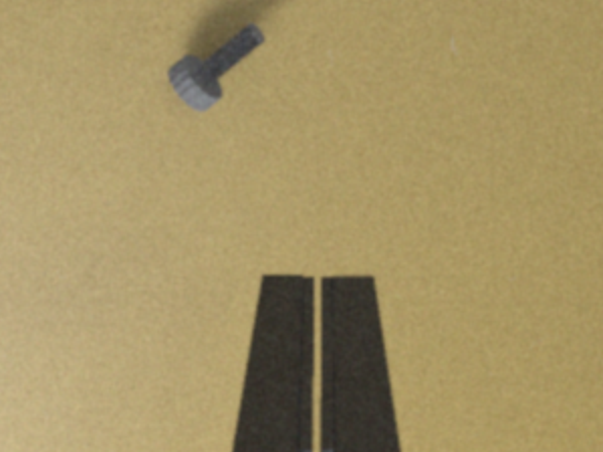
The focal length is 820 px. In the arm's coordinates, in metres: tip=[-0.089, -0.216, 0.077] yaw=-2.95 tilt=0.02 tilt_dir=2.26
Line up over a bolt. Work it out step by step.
Bolt: at (204, 73)
Spot straight below the gripper: (315, 62)
Offset right in the picture ≈ -0.028 m
Offset up in the picture ≈ 0.001 m
Picture right, in the arm's axes = (cos(yaw), sin(yaw)) = (cos(-2.95), sin(-2.95)) = (-0.982, -0.190)
Picture up, in the arm's axes = (-sin(yaw), cos(yaw)) = (0.190, -0.982)
Move = offset right × picture right + offset up × picture up = -0.028 × (-0.982, -0.190) + 0.001 × (0.190, -0.982) = (0.028, 0.004) m
Target = tip + move = (-0.089, -0.216) + (0.028, 0.004) = (-0.061, -0.212) m
Length of the move = √(0.028² + 0.004²) = 0.028 m
Already lined up (within 0.02 m)? 0.028 ≥ 0.02, so no
